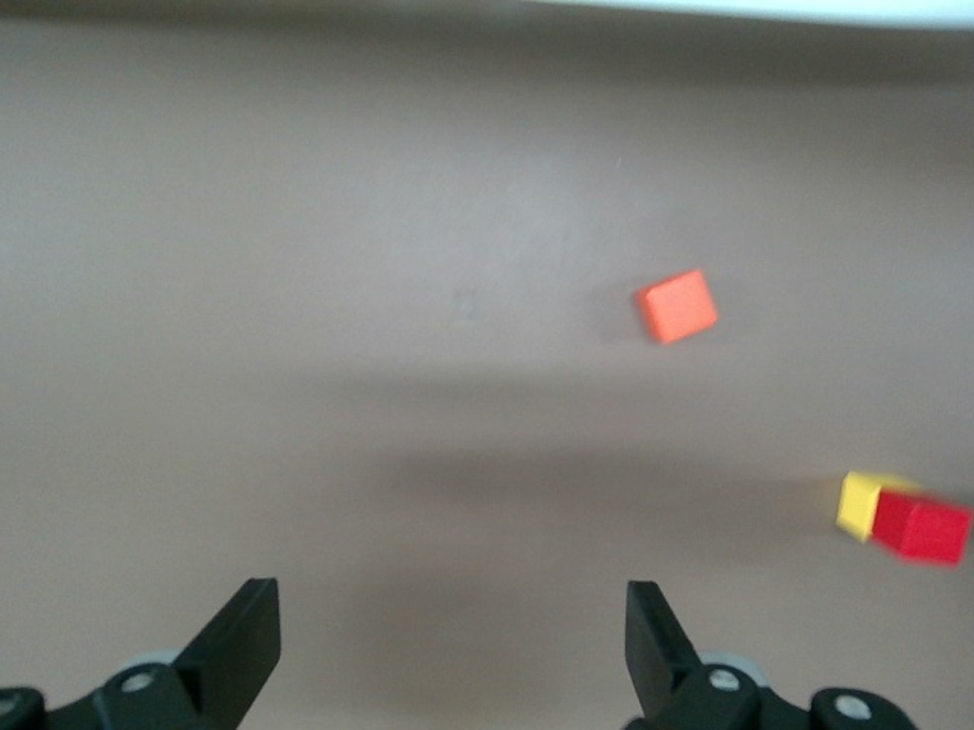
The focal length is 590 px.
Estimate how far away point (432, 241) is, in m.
0.555
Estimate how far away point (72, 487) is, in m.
0.595
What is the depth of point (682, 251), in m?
0.553
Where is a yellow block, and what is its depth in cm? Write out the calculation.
Location: (860, 485)
Edge pixels: (837, 525), (893, 473)
Span in the image = √((893 - 837)² + (525 - 473)²) = 76 px
Actual span ≈ 7.5 cm
Distance = focal length × actual span / span in the image = 590 × 7.5 / 76 = 58.2 cm
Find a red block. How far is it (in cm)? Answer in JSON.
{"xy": [924, 528], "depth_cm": 48.9}
